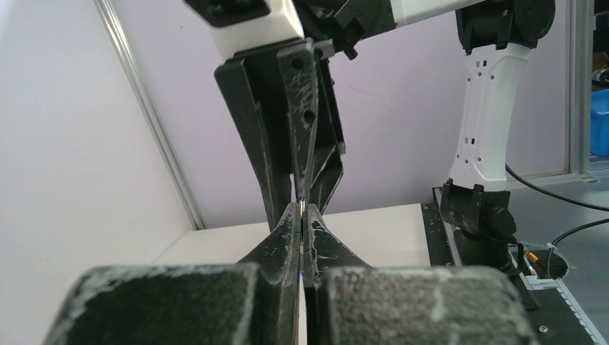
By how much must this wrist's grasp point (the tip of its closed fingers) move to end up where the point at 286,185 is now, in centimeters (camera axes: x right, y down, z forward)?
(-1.2, -1.0, 6.9)

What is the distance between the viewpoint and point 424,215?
697 mm

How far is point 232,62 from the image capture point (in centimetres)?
19.4

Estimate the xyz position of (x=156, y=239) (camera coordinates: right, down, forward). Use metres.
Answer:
(-0.417, 0.179, 0.853)

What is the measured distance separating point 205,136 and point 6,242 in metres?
0.483

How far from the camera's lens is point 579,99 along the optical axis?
2.090ft

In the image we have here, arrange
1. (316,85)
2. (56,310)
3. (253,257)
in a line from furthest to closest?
(56,310)
(316,85)
(253,257)

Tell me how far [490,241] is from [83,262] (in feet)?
2.576

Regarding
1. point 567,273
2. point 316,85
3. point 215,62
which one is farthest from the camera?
point 215,62

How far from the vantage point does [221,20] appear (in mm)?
185

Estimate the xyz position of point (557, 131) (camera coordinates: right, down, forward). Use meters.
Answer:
(0.556, -0.097, 0.679)

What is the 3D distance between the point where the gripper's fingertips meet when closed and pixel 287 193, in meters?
0.070

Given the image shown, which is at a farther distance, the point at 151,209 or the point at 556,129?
the point at 151,209

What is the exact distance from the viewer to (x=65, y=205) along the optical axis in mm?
648

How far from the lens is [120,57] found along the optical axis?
0.830 meters

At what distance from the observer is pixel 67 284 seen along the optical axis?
627 millimetres

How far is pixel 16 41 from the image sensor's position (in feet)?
1.983

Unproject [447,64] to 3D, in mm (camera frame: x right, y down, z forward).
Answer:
(312, -245, 683)

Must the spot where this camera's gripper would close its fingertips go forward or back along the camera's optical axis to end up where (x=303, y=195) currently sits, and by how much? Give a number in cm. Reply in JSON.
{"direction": "forward", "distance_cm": 3.7}

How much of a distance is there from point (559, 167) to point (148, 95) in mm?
1069

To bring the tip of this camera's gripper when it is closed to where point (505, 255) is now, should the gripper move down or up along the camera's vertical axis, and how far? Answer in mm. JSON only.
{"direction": "down", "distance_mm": 103}

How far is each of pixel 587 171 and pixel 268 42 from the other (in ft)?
2.627

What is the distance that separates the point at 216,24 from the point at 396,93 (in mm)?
613

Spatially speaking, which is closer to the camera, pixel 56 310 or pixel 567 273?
pixel 567 273

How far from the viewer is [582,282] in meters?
0.421

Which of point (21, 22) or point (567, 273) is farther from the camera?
point (21, 22)

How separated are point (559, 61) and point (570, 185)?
0.260 m
